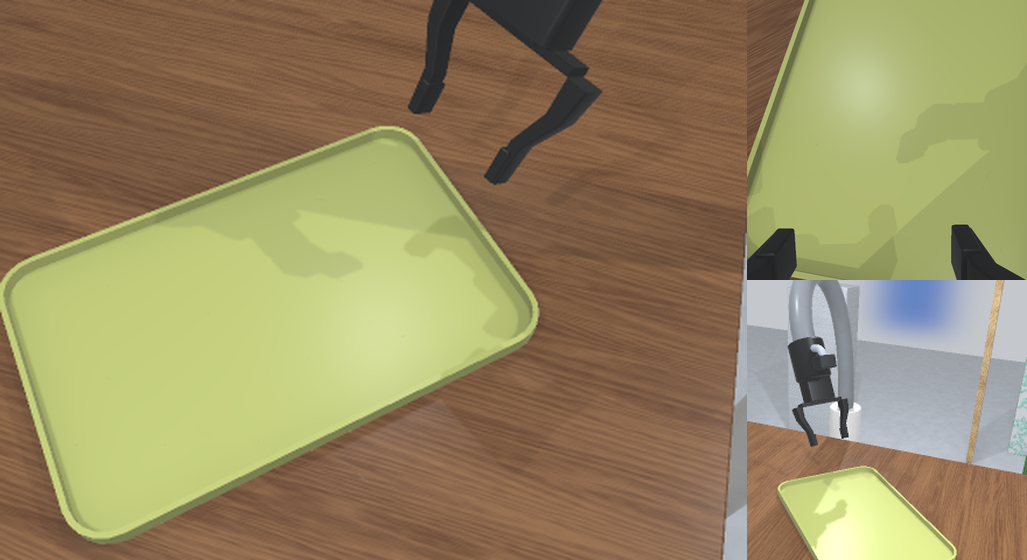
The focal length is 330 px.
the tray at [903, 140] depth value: 0.248 m
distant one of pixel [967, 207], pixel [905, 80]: Pixel [905, 80]
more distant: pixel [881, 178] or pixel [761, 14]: Pixel [761, 14]
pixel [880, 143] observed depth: 0.248 m
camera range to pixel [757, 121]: 0.260 m
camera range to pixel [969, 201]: 0.231 m
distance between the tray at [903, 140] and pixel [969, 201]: 0.065 m
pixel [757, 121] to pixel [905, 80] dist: 0.119 m
